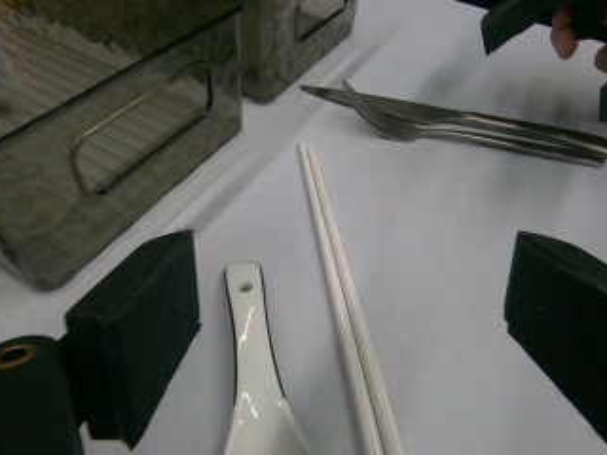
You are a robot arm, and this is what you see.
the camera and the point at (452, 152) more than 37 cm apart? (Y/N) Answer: N
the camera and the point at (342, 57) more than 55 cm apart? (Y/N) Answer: N
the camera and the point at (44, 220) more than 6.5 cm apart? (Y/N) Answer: Y
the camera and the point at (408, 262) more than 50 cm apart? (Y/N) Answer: N
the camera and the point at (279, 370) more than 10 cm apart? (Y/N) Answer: Y
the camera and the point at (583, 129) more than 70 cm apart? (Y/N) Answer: N
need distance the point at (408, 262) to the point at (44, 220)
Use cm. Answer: ~16.3 cm
